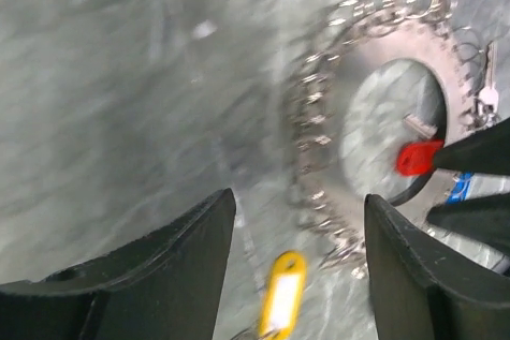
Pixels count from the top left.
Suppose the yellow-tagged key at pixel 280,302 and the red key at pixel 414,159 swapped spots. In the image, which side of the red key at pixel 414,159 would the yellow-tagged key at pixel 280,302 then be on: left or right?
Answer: right
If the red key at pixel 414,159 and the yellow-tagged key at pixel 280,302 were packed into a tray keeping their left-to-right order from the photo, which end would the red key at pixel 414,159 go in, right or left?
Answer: right
